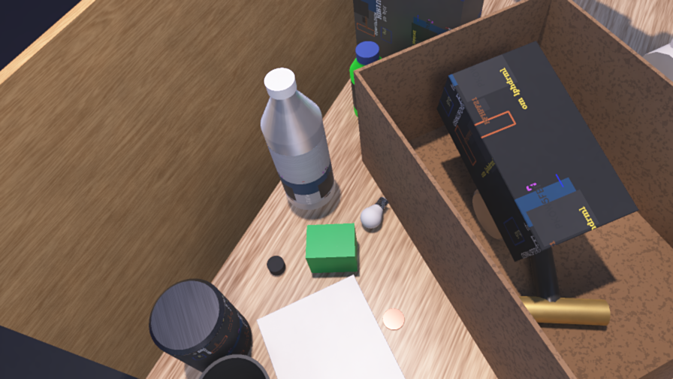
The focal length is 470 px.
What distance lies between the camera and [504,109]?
18.16 inches

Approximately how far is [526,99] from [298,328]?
1.064 feet

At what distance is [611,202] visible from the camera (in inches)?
16.97

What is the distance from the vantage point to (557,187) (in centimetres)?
43.8

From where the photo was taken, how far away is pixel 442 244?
1.554 feet

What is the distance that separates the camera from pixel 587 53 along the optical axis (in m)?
0.534

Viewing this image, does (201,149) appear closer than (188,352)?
No

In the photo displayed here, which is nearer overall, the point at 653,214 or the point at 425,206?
the point at 425,206

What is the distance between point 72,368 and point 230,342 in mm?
1129

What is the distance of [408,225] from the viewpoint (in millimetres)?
566

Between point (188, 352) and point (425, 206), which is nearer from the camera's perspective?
point (188, 352)

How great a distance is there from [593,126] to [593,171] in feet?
0.540

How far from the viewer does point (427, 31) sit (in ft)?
1.925

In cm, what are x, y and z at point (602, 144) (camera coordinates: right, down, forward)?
(32.4, -5.5, 57.2)

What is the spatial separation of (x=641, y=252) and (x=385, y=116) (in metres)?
0.342

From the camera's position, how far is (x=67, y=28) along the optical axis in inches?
26.04

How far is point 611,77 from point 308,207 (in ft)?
1.250

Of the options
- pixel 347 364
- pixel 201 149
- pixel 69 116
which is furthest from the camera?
pixel 201 149

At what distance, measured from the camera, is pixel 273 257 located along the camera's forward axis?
0.574 meters

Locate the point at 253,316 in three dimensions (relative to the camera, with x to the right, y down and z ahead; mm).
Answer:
(-97, 149, 551)

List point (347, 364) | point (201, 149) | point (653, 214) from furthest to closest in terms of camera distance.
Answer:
1. point (201, 149)
2. point (653, 214)
3. point (347, 364)

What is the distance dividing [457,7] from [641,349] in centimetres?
41.4

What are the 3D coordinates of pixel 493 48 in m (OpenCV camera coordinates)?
(0.193, -0.173, 0.576)
